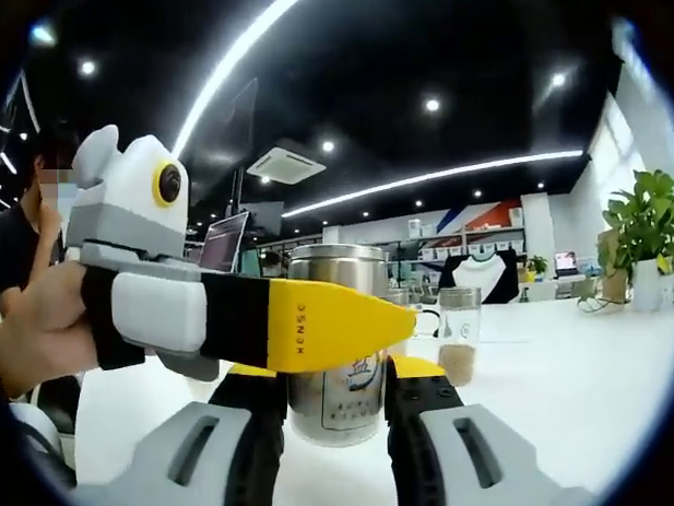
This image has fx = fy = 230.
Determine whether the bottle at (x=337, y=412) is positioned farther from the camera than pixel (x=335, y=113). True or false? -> false
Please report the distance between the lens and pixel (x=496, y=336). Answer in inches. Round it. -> around 15 inches
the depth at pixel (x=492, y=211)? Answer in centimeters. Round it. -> around 431 centimeters
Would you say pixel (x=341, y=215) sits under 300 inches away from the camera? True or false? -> true
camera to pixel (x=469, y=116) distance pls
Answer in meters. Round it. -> around 2.33 meters
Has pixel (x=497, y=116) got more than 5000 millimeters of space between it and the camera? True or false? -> false
